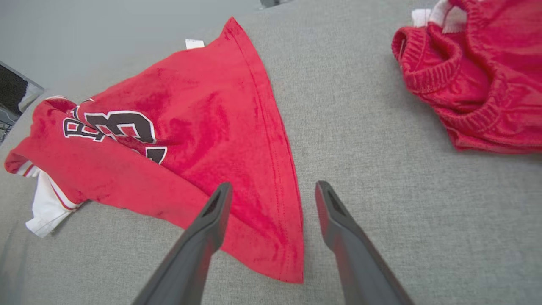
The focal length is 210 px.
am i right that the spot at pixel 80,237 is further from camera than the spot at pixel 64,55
no

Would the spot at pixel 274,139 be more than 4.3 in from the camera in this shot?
yes

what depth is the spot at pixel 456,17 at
6.1 in

